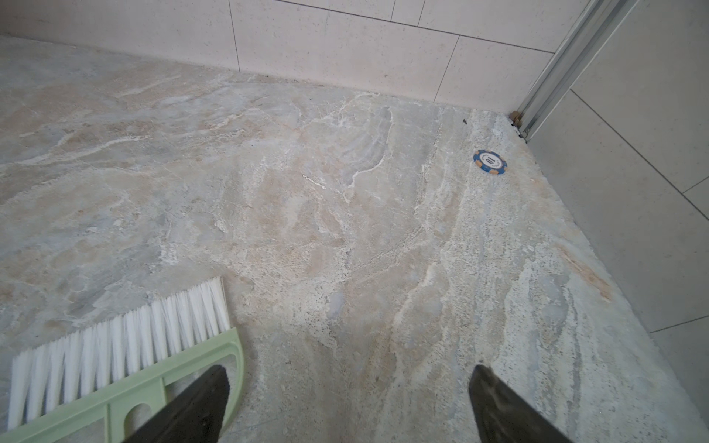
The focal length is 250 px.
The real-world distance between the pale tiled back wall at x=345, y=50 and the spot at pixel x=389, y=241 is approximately 11.9 inches.
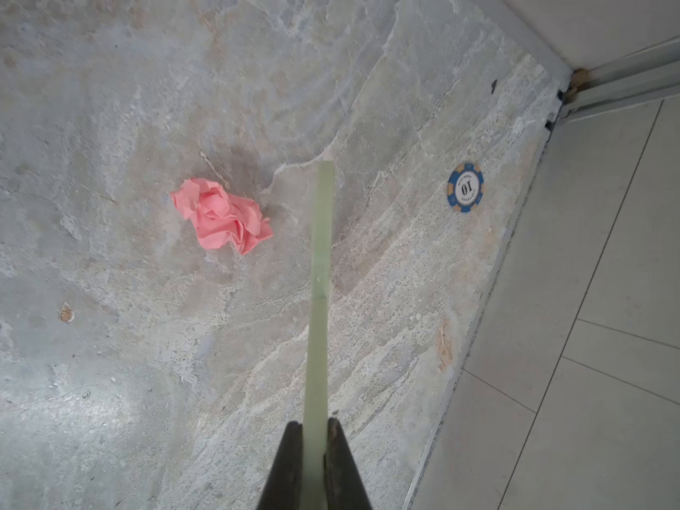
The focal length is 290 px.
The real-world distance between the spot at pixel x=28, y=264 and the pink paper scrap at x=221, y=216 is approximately 4.7 inches.
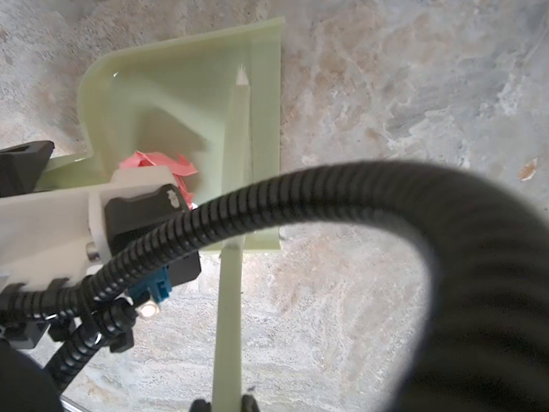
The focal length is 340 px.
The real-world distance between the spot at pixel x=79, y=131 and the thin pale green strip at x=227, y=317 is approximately 7.5 inches.
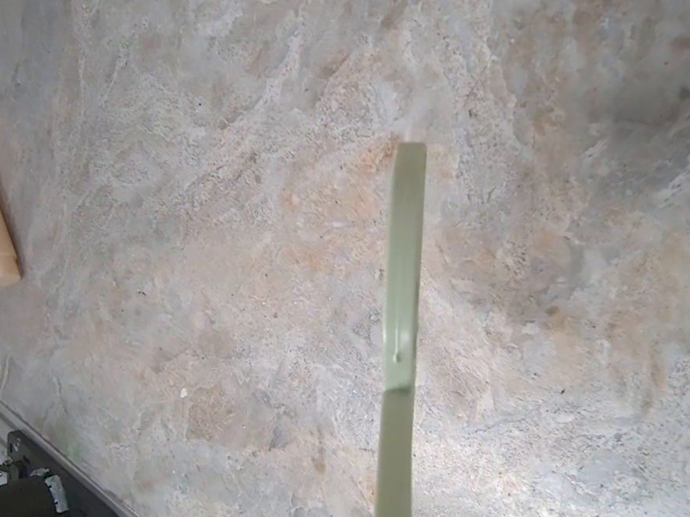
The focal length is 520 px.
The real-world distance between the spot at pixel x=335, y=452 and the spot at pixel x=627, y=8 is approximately 10.1 inches.
